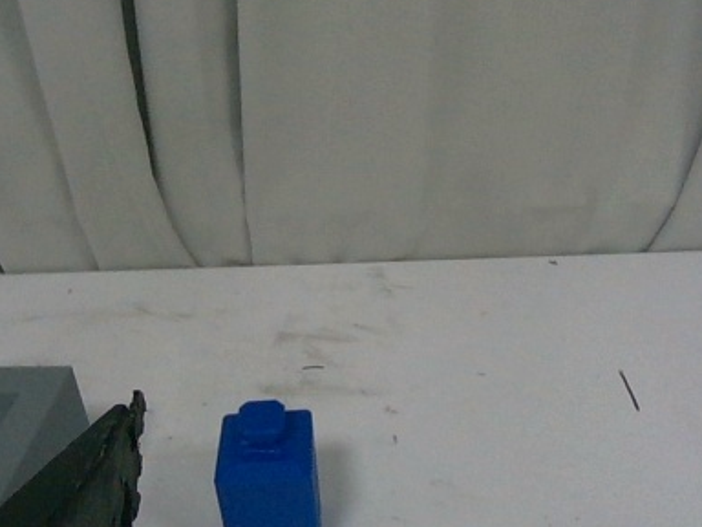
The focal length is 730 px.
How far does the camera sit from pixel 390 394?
1.588 feet

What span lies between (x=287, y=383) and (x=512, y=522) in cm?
17.4

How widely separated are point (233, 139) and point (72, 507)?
47.3cm

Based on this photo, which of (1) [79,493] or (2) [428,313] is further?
(2) [428,313]

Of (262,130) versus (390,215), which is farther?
(390,215)

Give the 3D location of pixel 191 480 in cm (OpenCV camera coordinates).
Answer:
(-9.3, 12.6, 42.6)

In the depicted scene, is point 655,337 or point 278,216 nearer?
point 655,337

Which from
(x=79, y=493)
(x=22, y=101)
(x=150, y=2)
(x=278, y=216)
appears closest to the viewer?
(x=79, y=493)

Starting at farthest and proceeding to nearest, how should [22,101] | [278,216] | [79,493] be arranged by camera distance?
[278,216], [22,101], [79,493]

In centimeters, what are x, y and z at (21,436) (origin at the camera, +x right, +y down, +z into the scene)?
(-15.7, 8.2, 34.7)

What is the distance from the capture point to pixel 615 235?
0.60 m

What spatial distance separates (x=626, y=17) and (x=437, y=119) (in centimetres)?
14.2

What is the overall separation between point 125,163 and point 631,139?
1.234 ft

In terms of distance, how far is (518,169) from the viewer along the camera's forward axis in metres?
0.56

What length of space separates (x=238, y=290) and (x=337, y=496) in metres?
0.23

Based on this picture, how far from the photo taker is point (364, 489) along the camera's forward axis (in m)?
0.42

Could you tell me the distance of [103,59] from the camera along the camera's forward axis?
48.0 cm

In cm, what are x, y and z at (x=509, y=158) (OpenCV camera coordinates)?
(11.9, -8.0, 54.9)

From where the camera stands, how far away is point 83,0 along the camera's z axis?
1.498ft

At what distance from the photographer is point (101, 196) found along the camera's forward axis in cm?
56.0

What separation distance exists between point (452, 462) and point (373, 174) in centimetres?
22.8

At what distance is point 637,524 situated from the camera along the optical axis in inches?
15.41

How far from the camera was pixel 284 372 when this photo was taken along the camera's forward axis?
0.51 m
